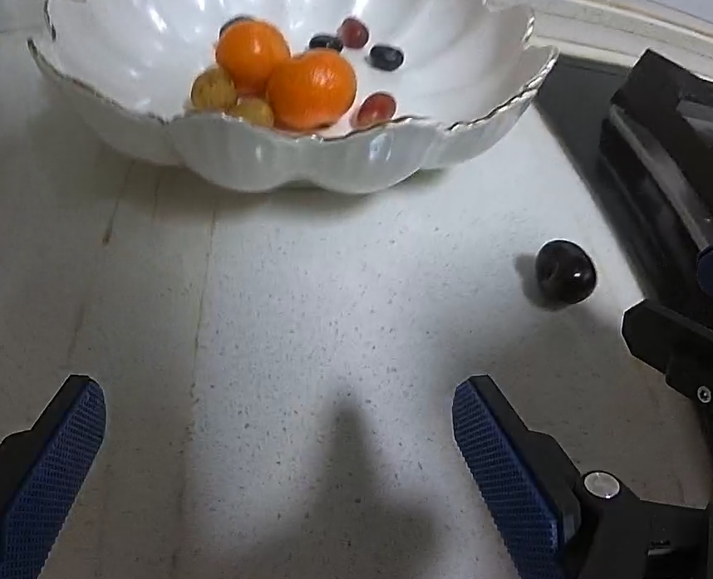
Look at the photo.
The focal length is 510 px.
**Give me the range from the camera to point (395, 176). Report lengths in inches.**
8.0

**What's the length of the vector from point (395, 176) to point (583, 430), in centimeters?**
12.7

